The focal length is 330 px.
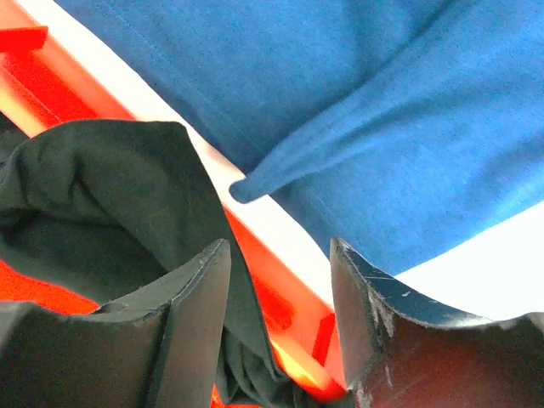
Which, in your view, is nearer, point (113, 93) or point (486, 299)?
point (486, 299)

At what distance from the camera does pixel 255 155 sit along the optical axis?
0.226 metres

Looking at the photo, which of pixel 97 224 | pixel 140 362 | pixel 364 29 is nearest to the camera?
pixel 140 362

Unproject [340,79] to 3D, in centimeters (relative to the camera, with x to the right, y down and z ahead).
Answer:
(3.5, -6.8, 18.0)

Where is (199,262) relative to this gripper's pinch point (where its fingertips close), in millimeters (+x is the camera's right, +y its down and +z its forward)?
(-27, 0, -36)

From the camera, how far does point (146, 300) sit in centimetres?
8.0

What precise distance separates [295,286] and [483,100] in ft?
0.582

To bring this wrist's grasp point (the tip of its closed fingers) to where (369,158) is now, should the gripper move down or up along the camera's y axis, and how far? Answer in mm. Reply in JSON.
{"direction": "up", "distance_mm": 47}

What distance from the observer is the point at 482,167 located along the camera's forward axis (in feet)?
0.584

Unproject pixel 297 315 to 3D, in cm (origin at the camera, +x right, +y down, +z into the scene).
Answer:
(1.6, 8.3, 24.8)

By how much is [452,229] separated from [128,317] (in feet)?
0.642

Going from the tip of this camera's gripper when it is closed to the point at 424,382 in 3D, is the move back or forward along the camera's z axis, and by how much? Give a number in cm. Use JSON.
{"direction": "back", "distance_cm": 9.3}

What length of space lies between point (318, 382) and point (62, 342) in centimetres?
18.9

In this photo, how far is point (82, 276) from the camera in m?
0.175

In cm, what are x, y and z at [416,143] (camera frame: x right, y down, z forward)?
(7.8, -3.4, 18.3)

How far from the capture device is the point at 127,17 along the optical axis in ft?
0.681

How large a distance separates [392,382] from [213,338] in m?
0.065

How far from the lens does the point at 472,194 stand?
0.614 feet

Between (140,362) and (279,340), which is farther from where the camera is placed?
(279,340)

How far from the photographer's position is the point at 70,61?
0.764ft

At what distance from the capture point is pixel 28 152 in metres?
0.155

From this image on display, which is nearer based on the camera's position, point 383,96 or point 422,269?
point 383,96

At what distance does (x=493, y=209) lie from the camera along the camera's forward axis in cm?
18.7

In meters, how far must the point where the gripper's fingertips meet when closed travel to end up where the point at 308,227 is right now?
0.094

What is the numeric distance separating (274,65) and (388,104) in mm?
68

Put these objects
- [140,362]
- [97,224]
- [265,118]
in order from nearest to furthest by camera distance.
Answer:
[140,362] → [97,224] → [265,118]
